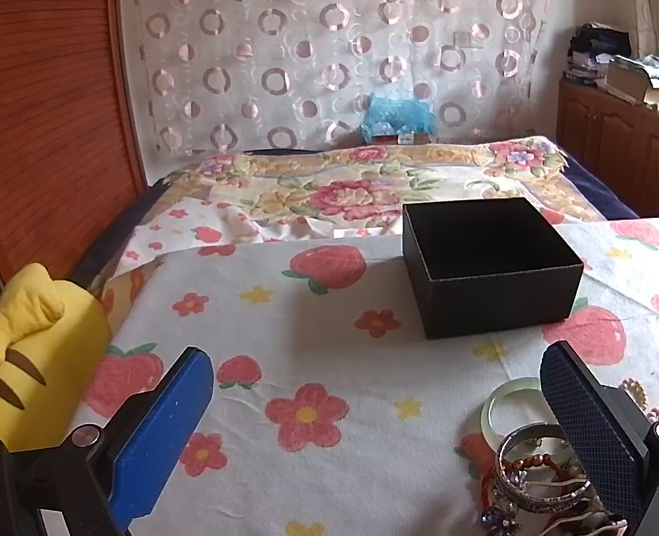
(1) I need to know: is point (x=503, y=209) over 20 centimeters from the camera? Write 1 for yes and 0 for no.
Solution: 1
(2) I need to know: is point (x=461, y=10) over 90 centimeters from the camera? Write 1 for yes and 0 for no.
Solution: 1
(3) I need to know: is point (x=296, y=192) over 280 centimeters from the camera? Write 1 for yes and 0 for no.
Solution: 0
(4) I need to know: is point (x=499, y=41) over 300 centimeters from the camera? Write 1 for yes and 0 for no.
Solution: 0
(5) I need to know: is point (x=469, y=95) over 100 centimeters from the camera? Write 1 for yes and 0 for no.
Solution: 1
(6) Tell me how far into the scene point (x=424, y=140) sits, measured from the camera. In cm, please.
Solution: Approx. 192.0 centimeters
